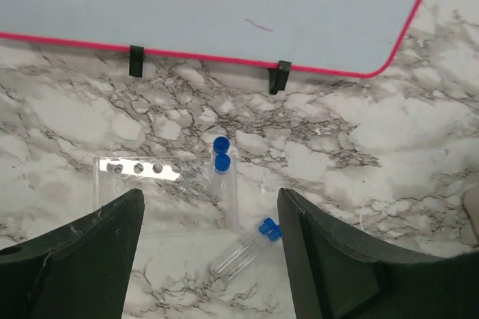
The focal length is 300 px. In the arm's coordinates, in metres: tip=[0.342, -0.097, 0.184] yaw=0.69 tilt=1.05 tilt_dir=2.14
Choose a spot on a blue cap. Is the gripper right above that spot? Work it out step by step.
Blue cap: pixel (220, 142)
Going straight down, the gripper lands at: (184, 201)
Offset right in the image ≈ 0.020 m
Offset up in the image ≈ 0.045 m
Image right, in the arm's axes = (cos(yaw), sin(yaw)) = (cos(0.69), sin(0.69)) = (0.771, 0.637)
Image up, in the arm's axes = (-sin(yaw), cos(yaw)) = (-0.637, 0.771)
Move = offset right * image right + offset up * image up = 0.020 * (0.771, 0.637) + 0.045 * (-0.637, 0.771) = (-0.013, 0.047) m
New position = tip + move = (0.342, -0.097) + (-0.013, 0.047) = (0.329, -0.050) m
Length of the move = sqrt((-0.013)^2 + 0.047^2) = 0.049 m
Lined up (within 0.02 m)? 0.049 >= 0.02, so no
